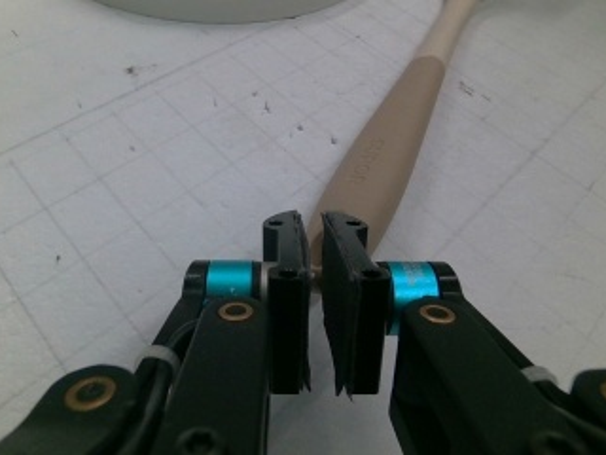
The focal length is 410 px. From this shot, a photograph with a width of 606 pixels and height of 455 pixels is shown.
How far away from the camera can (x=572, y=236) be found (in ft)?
0.499

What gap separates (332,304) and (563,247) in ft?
0.341

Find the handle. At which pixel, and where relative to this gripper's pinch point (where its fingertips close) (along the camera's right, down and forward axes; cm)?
(385,152), offset (2.7, -3.3, 3.0)

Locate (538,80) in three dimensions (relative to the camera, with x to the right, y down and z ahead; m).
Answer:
(0.110, -0.069, 0.201)

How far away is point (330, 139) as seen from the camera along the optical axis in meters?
0.161

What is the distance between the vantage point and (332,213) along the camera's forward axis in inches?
3.99

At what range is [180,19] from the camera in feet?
0.616

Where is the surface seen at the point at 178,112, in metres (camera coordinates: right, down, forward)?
(-0.049, -0.045, 0.157)

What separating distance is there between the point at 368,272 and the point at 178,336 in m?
0.036

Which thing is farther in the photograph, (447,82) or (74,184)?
(447,82)

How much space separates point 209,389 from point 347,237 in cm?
4.7

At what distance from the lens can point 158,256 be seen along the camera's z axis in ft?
0.404

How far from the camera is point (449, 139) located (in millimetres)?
170

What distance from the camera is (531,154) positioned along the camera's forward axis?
0.564 ft

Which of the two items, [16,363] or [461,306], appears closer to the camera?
[461,306]

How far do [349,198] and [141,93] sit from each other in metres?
0.096

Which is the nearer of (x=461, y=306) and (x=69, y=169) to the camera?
(x=461, y=306)

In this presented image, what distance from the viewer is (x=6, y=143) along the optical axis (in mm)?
137
